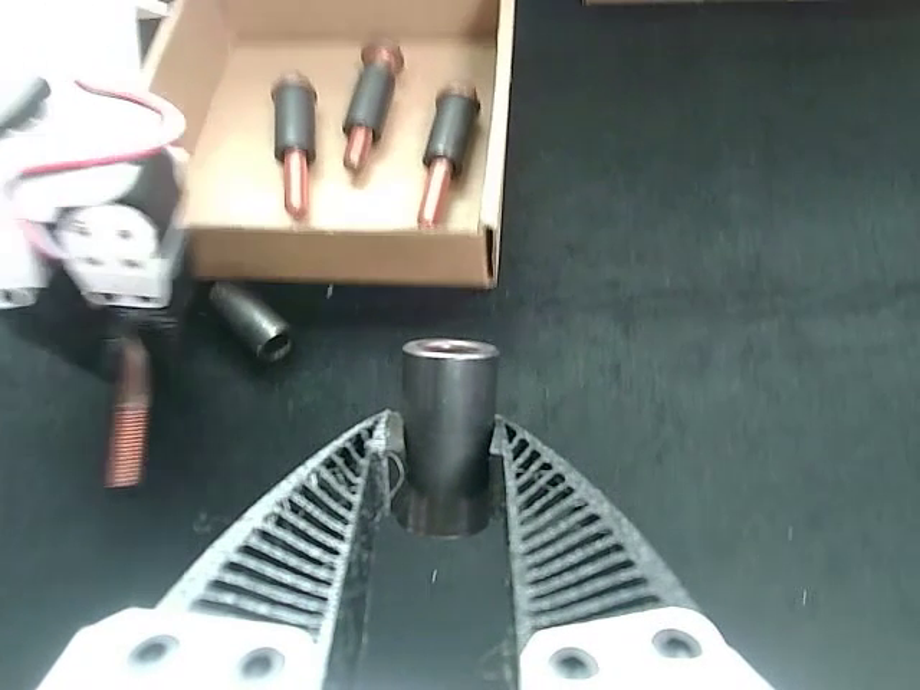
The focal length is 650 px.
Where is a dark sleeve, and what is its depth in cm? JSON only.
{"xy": [449, 390], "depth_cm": 12.0}
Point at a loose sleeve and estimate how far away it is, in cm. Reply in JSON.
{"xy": [260, 328], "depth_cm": 24.9}
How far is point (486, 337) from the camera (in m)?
0.26
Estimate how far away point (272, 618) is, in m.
0.08
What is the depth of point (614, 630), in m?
0.08
